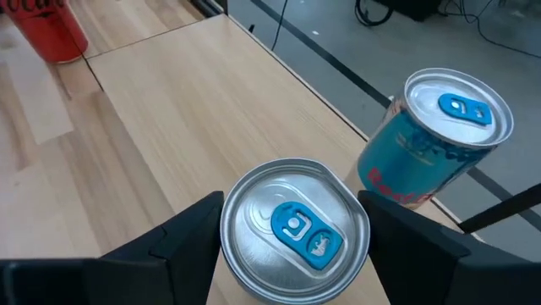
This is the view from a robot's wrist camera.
> If I want the fingers aimed exactly at the silver can @ (294, 230), how do I shift them without going forward, in cm? Answer in JSON. Use signs: + is right and up.
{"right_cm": -0.2, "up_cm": 0.0}
> Are my fingertips within 20 cm of the blue can @ (435, 140)? Answer in JSON.
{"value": true}
